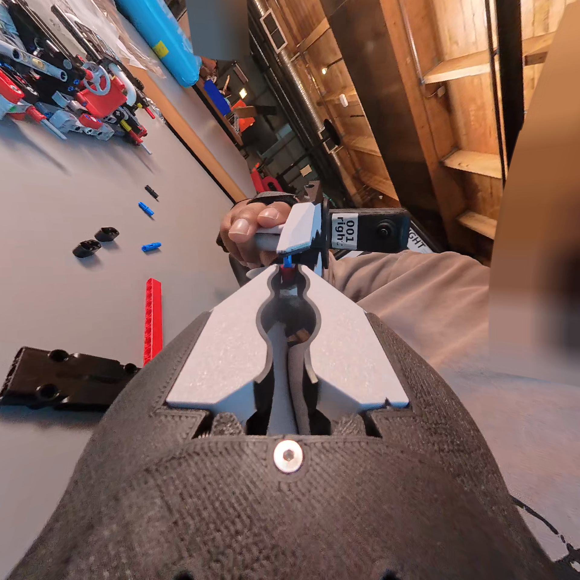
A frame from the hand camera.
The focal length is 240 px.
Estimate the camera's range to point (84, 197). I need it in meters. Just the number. 0.192
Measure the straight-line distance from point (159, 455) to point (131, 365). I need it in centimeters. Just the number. 10.1
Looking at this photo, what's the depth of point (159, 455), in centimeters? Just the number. 5.4
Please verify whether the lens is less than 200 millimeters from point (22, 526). yep
